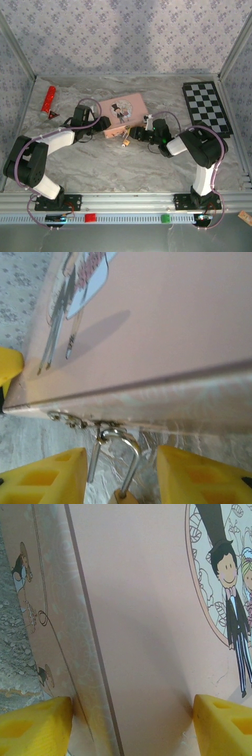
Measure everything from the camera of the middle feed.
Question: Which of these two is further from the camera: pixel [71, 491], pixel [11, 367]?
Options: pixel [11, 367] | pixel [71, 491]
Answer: pixel [11, 367]

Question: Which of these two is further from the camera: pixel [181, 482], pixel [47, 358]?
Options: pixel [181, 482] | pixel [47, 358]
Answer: pixel [47, 358]

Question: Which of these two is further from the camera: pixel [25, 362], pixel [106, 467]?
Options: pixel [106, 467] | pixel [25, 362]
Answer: pixel [106, 467]

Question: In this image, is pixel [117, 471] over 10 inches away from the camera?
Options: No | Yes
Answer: No

